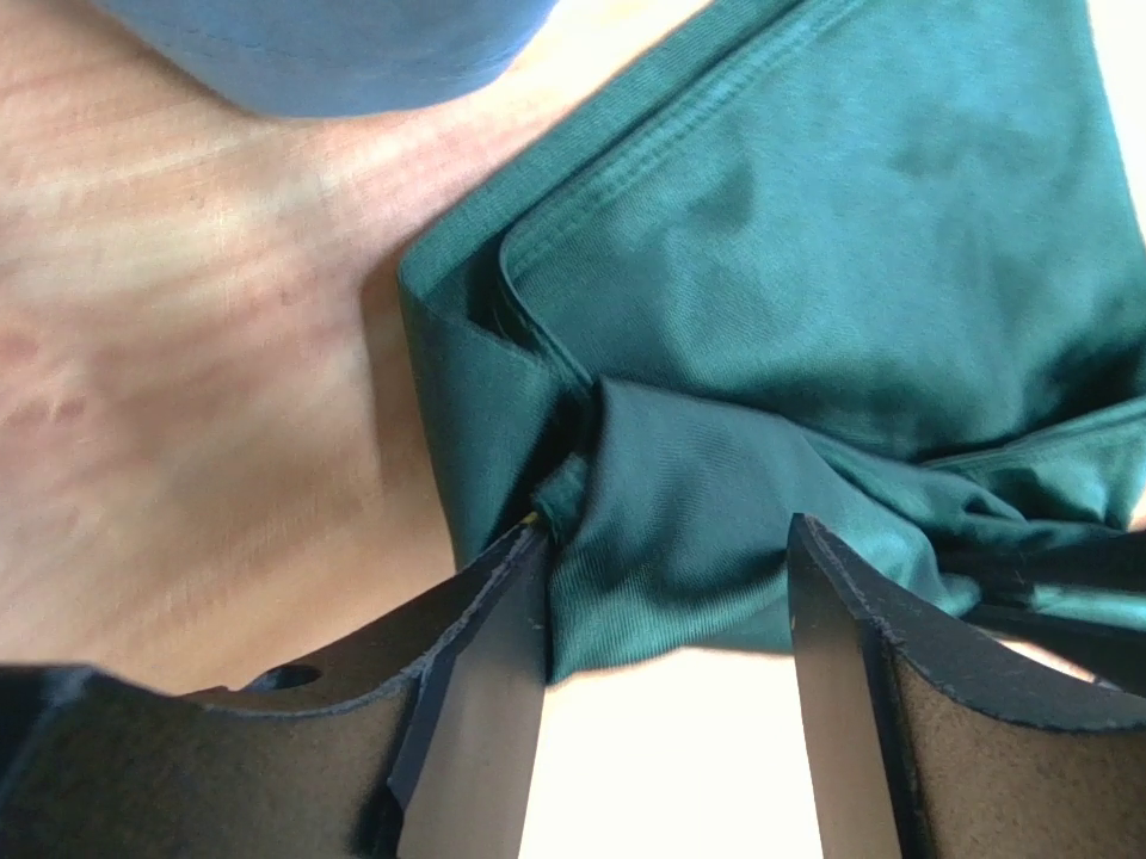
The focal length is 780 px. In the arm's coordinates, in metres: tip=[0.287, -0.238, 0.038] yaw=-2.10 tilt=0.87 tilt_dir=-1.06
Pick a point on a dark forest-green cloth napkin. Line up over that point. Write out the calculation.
Dark forest-green cloth napkin: at (792, 300)
Where the gripper would land: (649, 523)
Gap right in the picture ~ 0.049 m
Gap up in the picture ~ 0.046 m
Picture right, in the arm's axes = (cos(yaw), sin(yaw)) = (cos(-2.10), sin(-2.10)) = (-0.505, -0.863)
Picture up, in the arm's axes = (-sin(yaw), cos(yaw)) = (0.863, -0.505)
Move = gap right * picture right + gap up * picture up = 0.049 * (-0.505, -0.863) + 0.046 * (0.863, -0.505) = (0.015, -0.066) m
New position = tip + move = (0.287, -0.238) + (0.015, -0.066) = (0.302, -0.304) m
Distance to move = sqrt(0.015**2 + (-0.066)**2) = 0.068 m
Lined up already (within 0.02 m)? 0.068 >= 0.02, so no
